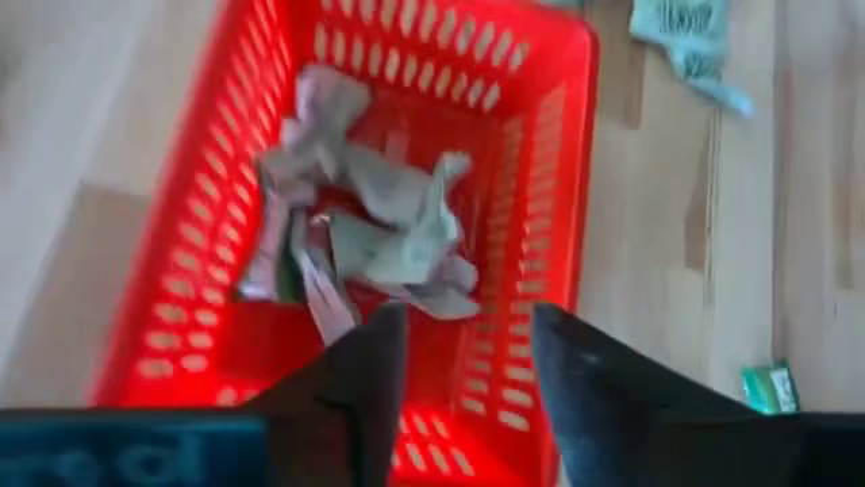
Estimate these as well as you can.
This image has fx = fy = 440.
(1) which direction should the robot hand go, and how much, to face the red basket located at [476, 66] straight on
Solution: 0.01m right and 0.06m up, roughly.
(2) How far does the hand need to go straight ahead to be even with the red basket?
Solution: 0.08m.
